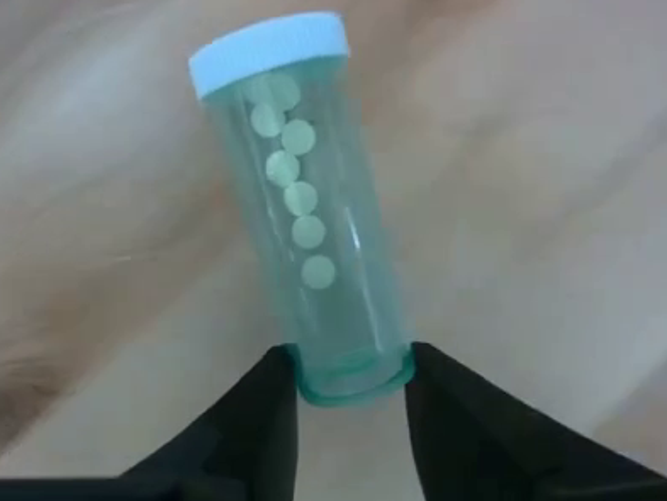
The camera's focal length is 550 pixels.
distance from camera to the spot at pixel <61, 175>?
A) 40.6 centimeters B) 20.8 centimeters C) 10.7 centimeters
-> C) 10.7 centimeters
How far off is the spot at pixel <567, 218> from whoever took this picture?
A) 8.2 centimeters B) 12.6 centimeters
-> B) 12.6 centimeters
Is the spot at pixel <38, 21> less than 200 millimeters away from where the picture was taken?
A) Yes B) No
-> A) Yes
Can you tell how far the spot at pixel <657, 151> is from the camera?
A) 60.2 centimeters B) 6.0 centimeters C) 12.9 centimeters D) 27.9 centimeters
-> C) 12.9 centimeters
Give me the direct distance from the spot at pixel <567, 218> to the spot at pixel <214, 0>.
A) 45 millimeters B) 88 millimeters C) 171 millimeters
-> B) 88 millimeters
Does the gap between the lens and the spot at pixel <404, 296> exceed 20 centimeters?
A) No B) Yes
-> A) No
